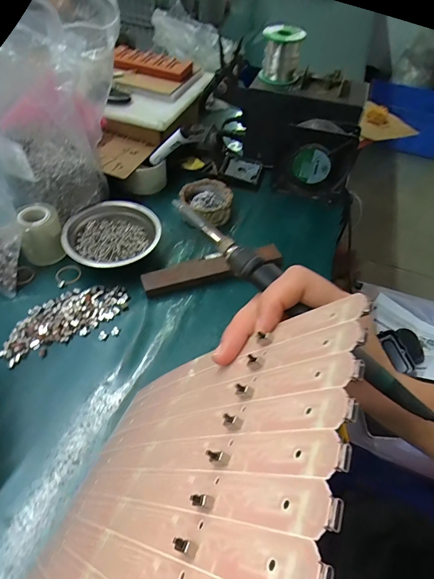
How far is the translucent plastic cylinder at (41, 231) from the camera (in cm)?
48.0
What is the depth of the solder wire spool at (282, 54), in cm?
60.3
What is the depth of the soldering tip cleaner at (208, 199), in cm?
57.1
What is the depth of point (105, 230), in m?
0.484
